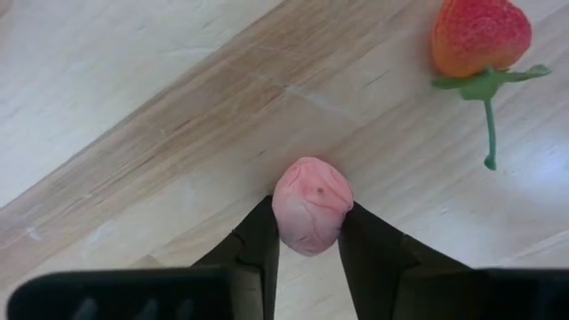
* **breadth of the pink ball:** 0.9 inches
